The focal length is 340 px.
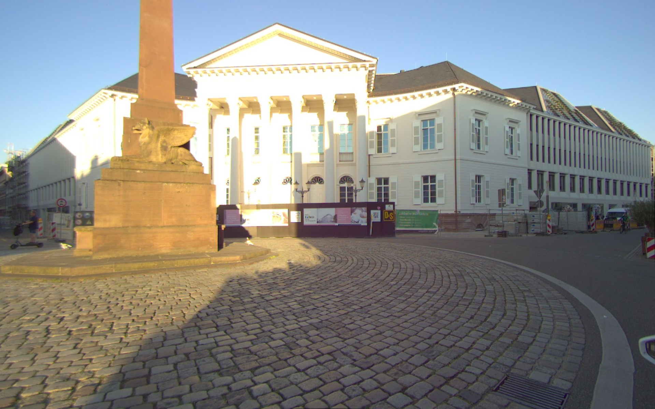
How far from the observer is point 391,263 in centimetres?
886

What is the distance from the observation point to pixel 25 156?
6606 centimetres

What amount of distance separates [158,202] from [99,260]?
6.72 feet

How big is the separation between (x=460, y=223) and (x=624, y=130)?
47.3 metres

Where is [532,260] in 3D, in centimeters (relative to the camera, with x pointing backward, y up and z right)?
(-991, -152, 598)

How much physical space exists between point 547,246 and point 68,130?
5415 centimetres

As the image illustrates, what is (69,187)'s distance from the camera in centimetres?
4322

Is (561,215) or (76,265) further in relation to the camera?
(561,215)

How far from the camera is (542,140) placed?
40.2 m

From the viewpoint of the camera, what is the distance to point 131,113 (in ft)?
30.8

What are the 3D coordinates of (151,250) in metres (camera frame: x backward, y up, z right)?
(-8.62, -1.06, -4.58)

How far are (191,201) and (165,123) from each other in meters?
2.10

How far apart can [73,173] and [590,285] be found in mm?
47523

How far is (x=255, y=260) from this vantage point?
8.61 meters

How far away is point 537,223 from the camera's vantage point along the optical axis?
2843 centimetres

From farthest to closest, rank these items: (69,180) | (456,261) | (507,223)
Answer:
(69,180), (507,223), (456,261)

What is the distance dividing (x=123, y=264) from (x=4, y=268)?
244 cm

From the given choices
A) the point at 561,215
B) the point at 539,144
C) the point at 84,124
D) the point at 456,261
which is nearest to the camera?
the point at 456,261

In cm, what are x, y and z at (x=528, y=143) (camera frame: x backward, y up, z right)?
(-3825, 692, 2255)

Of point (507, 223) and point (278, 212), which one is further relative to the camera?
point (507, 223)

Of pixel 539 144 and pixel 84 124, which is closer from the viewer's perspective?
pixel 84 124

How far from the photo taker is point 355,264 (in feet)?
28.4

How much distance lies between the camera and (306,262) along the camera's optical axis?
8763 millimetres
